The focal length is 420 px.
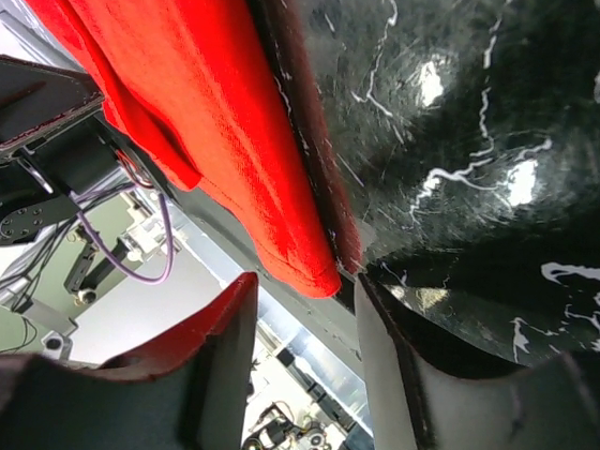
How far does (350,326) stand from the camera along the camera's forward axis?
0.694ft

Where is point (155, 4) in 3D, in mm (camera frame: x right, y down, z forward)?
(-33, -51, 97)

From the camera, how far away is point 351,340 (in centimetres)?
23.1

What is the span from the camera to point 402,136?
0.253 feet

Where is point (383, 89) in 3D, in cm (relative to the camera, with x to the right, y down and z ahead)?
(1.4, -2.3, 7.2)

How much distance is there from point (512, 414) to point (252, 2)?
0.083 meters

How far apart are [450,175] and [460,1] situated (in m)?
0.031

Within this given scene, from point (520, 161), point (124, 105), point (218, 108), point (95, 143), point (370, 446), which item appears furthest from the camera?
point (370, 446)

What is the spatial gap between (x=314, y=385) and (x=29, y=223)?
63.5cm

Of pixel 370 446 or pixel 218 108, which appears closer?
pixel 218 108

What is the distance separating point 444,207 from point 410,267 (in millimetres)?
35

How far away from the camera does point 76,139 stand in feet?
1.257

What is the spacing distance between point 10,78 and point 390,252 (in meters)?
0.256

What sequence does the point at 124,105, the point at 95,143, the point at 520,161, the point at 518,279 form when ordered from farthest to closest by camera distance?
the point at 95,143, the point at 124,105, the point at 518,279, the point at 520,161

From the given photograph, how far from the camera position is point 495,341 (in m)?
0.106

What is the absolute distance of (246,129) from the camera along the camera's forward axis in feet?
0.353

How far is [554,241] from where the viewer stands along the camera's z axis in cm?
6.5

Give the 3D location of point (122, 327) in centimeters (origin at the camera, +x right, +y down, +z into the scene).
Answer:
(-97.7, 56.4, 232.5)

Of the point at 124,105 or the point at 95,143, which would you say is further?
the point at 95,143

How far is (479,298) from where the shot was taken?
9.6cm

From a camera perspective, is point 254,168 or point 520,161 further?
point 254,168

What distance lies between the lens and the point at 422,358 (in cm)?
7.4
